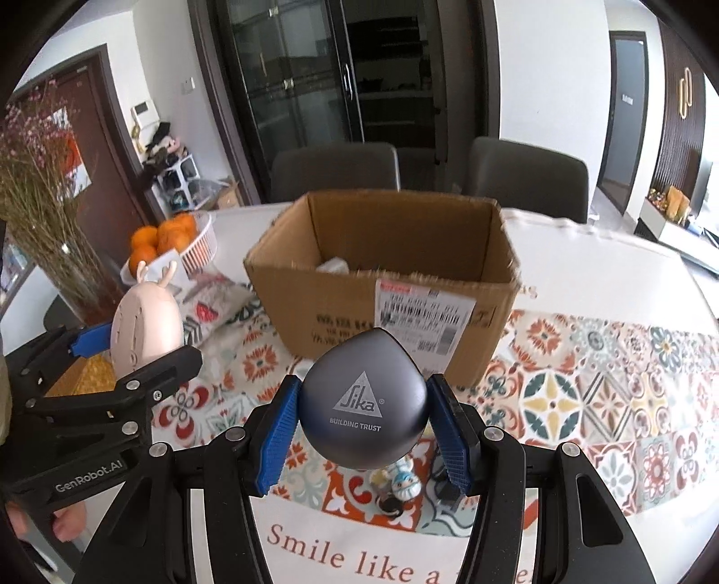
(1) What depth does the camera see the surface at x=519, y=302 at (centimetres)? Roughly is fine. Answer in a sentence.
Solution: In this image, the depth of the surface at x=519, y=302 is roughly 36 centimetres.
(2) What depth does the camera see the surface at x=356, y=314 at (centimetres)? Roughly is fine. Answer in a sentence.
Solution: In this image, the depth of the surface at x=356, y=314 is roughly 24 centimetres.
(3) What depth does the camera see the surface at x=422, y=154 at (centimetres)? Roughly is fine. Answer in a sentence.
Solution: In this image, the depth of the surface at x=422, y=154 is roughly 270 centimetres.
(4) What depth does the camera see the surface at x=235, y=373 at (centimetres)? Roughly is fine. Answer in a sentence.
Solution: In this image, the depth of the surface at x=235, y=373 is roughly 34 centimetres.
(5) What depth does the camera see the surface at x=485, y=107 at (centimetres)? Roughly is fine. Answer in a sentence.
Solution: In this image, the depth of the surface at x=485, y=107 is roughly 98 centimetres.
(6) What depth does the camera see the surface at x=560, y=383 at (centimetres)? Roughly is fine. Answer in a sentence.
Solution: In this image, the depth of the surface at x=560, y=383 is roughly 27 centimetres.
